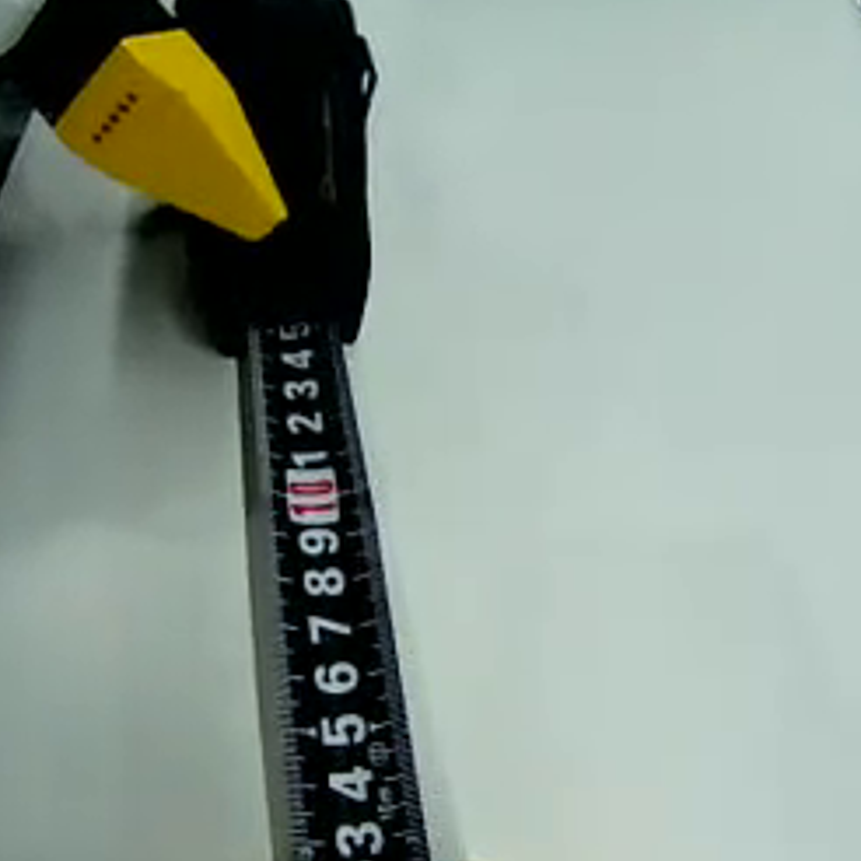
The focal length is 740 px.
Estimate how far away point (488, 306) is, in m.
0.196
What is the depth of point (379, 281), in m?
0.202
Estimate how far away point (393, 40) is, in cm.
28.3
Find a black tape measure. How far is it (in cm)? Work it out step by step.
Location: (341, 750)
Opposite edges: (265, 684), (396, 664)
Size in pixels = √((396 − 265)² + (684 − 664)²) = 133 px
True size ≈ 2.5 cm
Distance = focal length × true size ÷ size in pixels = 740 × 2.5 ÷ 133 = 13.9 cm
